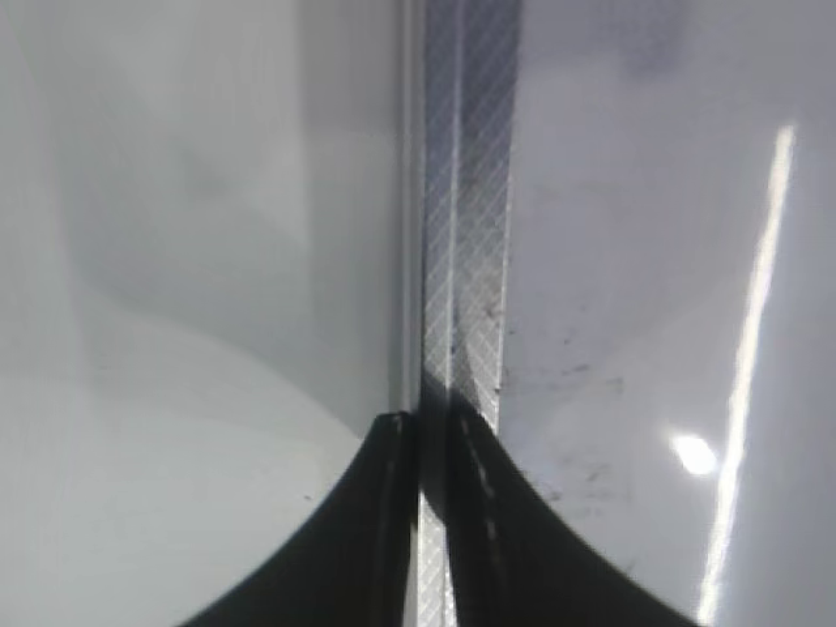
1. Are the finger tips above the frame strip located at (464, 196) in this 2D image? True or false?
False
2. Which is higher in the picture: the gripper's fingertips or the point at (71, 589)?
The gripper's fingertips
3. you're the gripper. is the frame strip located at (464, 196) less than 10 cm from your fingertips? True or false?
True
